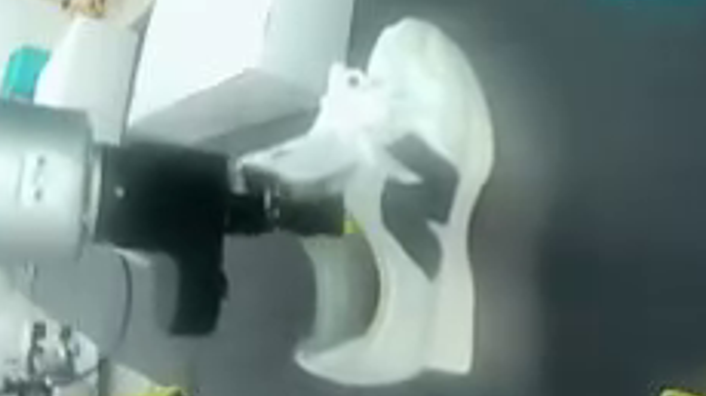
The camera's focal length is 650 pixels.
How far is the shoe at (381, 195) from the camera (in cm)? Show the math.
Physical size ≈ 23.2 cm
Edges: (347, 71), (431, 370)
Apparent size = √((431 - 347)² + (370 - 71)²) = 311 px
Distance = focal length × physical size / apparent size = 650 × 23.2 / 311 = 48.5 cm
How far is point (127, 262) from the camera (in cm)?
102.1
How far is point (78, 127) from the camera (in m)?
0.323
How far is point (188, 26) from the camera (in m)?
0.748
